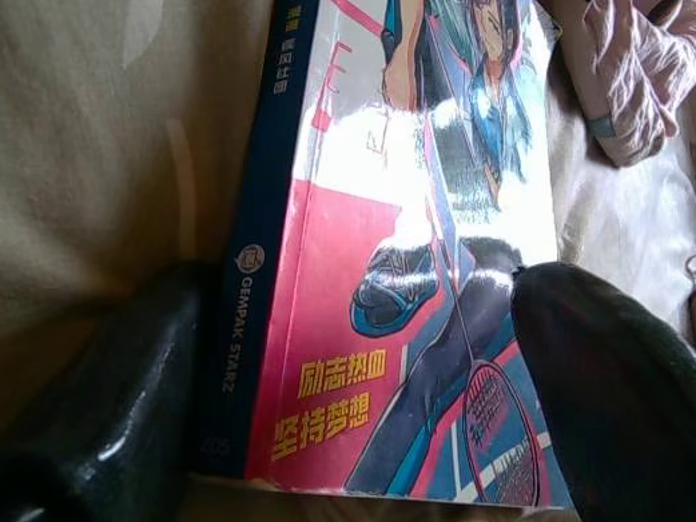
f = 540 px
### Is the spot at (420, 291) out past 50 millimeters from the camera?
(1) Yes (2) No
(1)

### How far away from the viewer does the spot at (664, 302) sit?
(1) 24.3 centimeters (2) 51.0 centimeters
(2)

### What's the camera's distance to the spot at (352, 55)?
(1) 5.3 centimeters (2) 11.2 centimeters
(2)

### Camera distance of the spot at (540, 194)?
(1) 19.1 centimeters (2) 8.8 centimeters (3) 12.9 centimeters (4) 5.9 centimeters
(1)

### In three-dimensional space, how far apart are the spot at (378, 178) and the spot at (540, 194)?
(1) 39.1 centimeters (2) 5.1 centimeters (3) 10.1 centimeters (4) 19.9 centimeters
(3)

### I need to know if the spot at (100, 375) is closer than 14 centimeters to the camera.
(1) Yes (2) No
(1)

